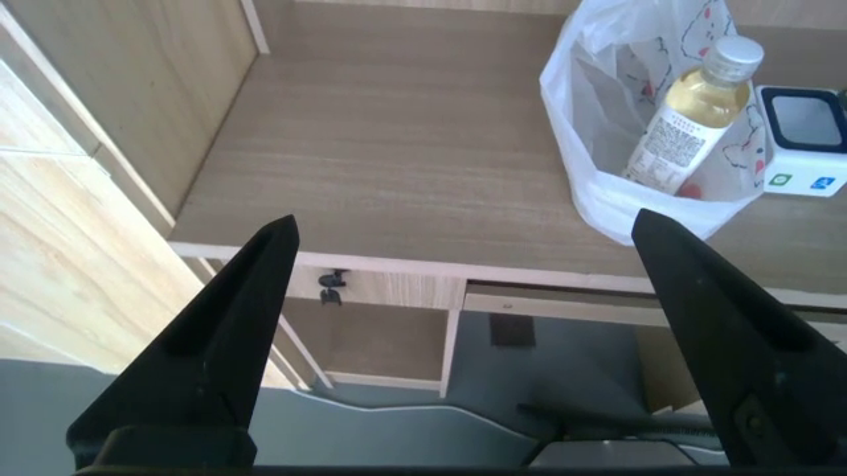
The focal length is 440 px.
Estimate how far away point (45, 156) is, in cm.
36.7
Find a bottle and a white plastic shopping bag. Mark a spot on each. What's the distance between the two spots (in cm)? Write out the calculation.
Bottle: pixel (707, 97), depth ≈ 36.3 cm
White plastic shopping bag: pixel (633, 41), depth ≈ 57.4 cm
Gap across the image ≈ 15.2 cm
Depth gap = 57.4 - 36.3 = 21.1 cm
Distance = √(gap across the image² + depth gap²) = √(15.2² + 21.1²) = 26.0 cm
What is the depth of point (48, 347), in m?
0.887
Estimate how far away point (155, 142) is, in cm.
42.7
